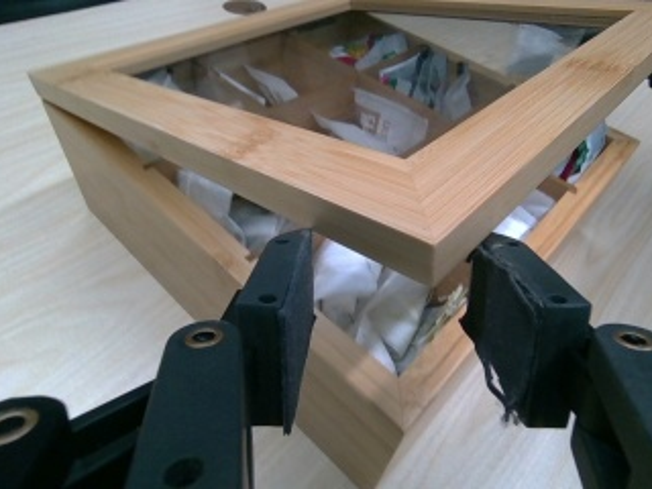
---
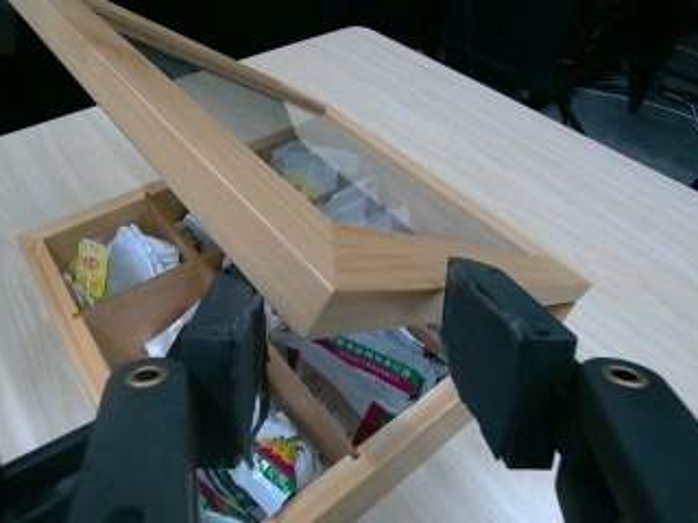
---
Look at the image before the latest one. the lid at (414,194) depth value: 9.4 centimeters
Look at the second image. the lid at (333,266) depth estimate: 8.3 centimeters
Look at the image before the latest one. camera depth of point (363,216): 9.1 centimeters
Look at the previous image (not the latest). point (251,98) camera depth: 24.8 centimeters
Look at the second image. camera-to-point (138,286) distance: 24.8 centimeters
